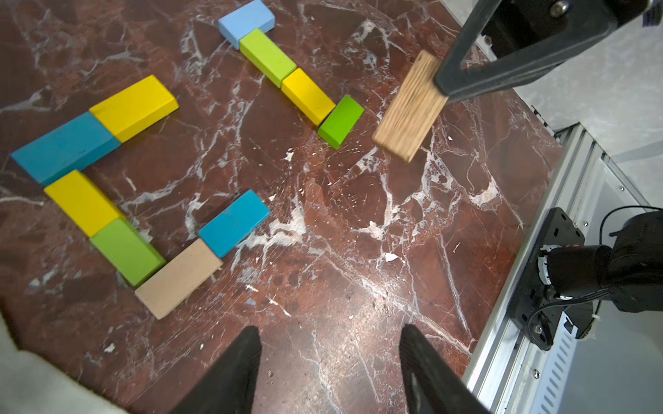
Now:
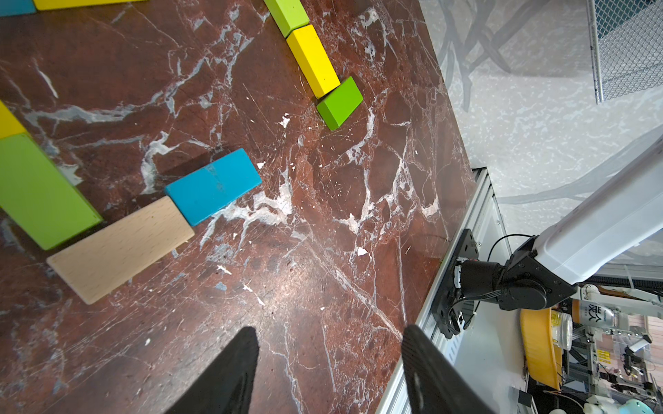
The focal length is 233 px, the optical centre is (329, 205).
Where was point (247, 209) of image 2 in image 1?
[264, 236]
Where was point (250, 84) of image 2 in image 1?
[255, 136]
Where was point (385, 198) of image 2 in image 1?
[413, 197]
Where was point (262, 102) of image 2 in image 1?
[267, 147]
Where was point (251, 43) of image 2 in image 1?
[252, 105]
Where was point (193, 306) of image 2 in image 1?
[231, 318]
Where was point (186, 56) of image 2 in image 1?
[205, 135]
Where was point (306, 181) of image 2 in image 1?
[316, 201]
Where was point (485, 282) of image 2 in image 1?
[589, 276]
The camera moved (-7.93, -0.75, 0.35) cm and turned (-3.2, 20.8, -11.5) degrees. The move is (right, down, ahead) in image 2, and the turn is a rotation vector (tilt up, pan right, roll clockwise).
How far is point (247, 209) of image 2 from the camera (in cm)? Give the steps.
Match in image 1: (264, 236)
Lens distortion: small
Corrected for the turn = (264, 236) rotated by (3.2, -20.8, 11.5) degrees = (154, 202)
Parallax in x = 154 - 247 = -93 px
Pixels from centre = 154 - 329 = -175 px
Depth = (focal length × move right - pixels from centre × move ahead) / parallax = (233 × (-7.93) - (-175) × 0.35) / (-93) = (-1847.69 - (-61.25)) / (-93) = -1786.44 / (-93) = 19.2 cm
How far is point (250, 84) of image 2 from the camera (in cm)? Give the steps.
Match in image 1: (255, 136)
Lens distortion: small, but non-square pixels can throw off triangulation
Depth ≈ 20.5 cm
